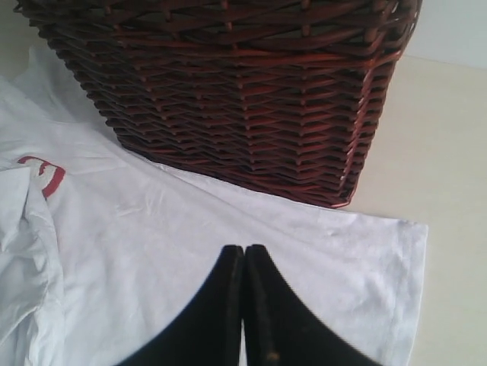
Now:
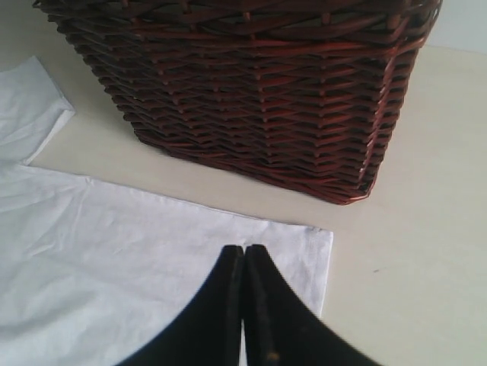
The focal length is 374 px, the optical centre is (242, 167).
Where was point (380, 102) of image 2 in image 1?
[359, 112]
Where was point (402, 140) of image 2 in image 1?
[382, 148]
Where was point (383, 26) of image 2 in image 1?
[360, 39]
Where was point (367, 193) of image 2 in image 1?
[348, 200]
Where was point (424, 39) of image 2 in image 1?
[400, 52]
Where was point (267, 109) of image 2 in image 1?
[250, 117]
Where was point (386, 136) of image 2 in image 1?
[366, 145]
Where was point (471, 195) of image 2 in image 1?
[448, 203]
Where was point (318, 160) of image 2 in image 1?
[300, 168]
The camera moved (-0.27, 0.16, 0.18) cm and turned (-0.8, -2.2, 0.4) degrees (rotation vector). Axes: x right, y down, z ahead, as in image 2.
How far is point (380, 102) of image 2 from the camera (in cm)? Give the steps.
In image 1: (359, 112)
Lens distortion: small
Corrected for the turn = (359, 112) rotated by (0.8, 2.2, -0.4) degrees = (375, 105)
Disparity in x = 375 - 380 = -5 px, too small to triangulate
Depth by eye ≈ 25.1 cm
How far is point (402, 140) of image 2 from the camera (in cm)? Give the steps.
In image 1: (382, 148)
Lens distortion: small
Corrected for the turn = (382, 148) rotated by (0.8, 2.2, -0.4) degrees = (399, 141)
Disparity in x = 399 - 402 = -3 px, too small to triangulate
Depth by eye ≈ 41.7 cm
